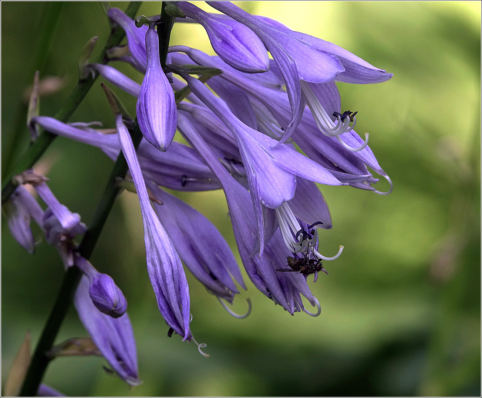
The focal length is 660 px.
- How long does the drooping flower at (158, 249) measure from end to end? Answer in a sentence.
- The physical length of the drooping flower at (158, 249) comes to roughly 4.7 centimeters.
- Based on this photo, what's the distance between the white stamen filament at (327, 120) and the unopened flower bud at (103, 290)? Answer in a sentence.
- As the crow flies, the white stamen filament at (327, 120) to the unopened flower bud at (103, 290) is 6.1 centimeters.
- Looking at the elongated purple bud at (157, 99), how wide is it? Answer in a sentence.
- Measured across, the elongated purple bud at (157, 99) comes to 0.7 centimeters.
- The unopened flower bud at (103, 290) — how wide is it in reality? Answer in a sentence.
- The width across the unopened flower bud at (103, 290) works out to 0.6 centimeters.
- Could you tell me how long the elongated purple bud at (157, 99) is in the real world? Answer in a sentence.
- The object referred to as the elongated purple bud at (157, 99) is roughly 2.4 centimeters long.
